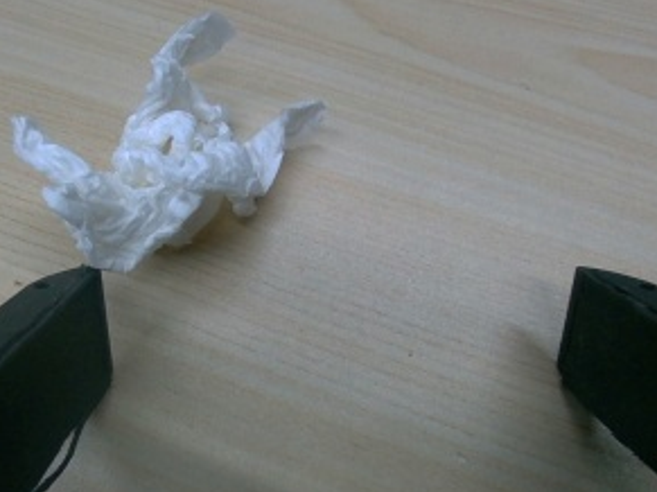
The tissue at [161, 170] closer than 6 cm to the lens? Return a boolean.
False
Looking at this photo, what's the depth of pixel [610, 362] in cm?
7.8 cm.
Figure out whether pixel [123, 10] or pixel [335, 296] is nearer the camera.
Pixel [335, 296].
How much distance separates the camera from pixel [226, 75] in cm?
13.6 cm.
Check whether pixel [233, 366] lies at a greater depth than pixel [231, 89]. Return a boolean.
False
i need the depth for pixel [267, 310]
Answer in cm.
10.5 cm.
